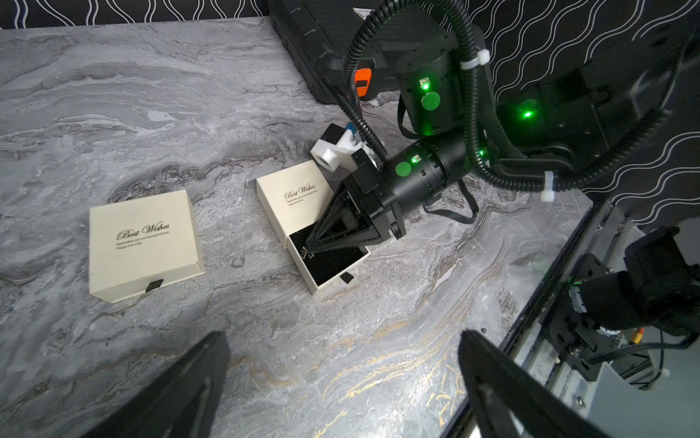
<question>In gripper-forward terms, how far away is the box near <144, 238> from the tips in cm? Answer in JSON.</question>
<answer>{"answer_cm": 12.8}</answer>
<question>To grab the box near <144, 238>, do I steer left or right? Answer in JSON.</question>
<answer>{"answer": "left"}</answer>
